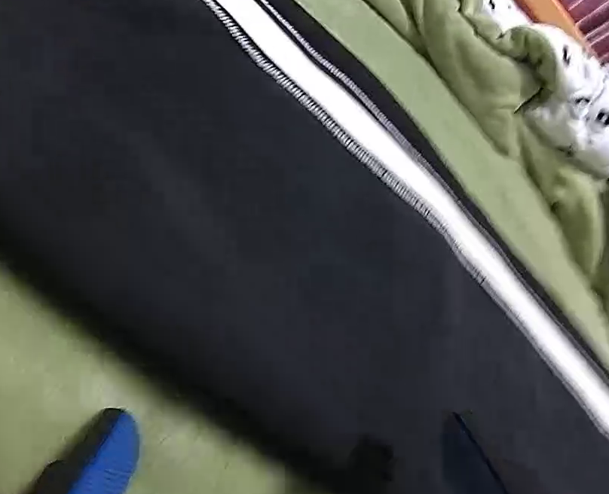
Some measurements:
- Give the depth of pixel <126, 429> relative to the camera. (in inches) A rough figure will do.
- Roughly 4 inches from the viewpoint.
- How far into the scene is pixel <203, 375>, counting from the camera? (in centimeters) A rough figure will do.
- Its depth is about 12 centimeters.
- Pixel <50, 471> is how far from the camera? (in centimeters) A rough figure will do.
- Depth: 7 centimeters.
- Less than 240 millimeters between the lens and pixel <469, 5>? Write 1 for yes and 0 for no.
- 0
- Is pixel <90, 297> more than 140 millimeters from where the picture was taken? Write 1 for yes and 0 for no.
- 0
